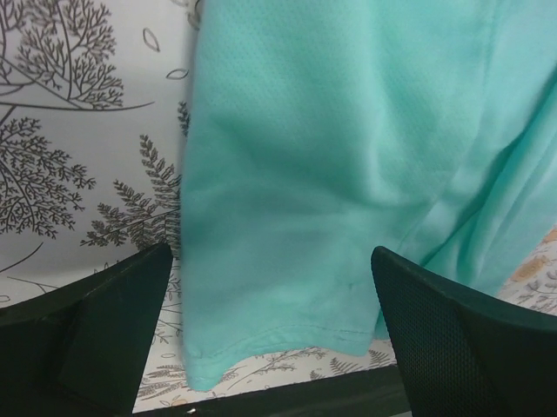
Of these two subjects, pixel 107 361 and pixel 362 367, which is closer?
pixel 107 361

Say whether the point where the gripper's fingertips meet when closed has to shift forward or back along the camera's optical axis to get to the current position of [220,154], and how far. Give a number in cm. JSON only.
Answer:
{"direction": "back", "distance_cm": 2.2}

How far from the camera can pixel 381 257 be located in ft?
0.45

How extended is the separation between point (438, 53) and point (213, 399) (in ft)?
0.83

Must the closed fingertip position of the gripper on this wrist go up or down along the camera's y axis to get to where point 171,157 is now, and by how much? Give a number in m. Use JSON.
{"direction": "up", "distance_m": 0.038}

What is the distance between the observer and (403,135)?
0.15 meters

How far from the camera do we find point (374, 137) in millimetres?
142

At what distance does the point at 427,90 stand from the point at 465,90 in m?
0.02

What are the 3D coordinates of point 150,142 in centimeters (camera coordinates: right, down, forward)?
(-4.3, -2.4, 12.1)

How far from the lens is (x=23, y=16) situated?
0.09m

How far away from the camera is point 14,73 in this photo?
0.10 m

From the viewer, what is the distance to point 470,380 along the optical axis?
0.243ft

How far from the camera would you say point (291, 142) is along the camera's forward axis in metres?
0.13

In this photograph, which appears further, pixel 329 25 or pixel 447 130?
pixel 447 130

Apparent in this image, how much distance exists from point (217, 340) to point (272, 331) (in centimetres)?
3.4

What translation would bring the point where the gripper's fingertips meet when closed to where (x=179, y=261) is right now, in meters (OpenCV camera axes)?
(-0.041, 0.005, 0.009)

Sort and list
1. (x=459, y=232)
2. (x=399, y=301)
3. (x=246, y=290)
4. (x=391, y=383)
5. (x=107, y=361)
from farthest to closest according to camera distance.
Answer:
(x=391, y=383), (x=459, y=232), (x=246, y=290), (x=399, y=301), (x=107, y=361)

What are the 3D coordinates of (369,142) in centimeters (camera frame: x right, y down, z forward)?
(4.0, -2.9, 14.1)

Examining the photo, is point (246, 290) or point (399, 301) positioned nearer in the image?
point (399, 301)

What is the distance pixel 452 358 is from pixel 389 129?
9.6 cm

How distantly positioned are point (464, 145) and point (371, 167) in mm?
49

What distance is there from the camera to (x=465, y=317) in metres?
0.08

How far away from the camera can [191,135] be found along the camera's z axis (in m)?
0.12

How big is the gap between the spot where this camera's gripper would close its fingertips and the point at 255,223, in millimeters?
14

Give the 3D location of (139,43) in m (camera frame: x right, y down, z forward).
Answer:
(-0.040, -0.051, 0.102)

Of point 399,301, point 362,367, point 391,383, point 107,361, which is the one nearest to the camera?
point 107,361

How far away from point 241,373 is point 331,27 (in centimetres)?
21.7
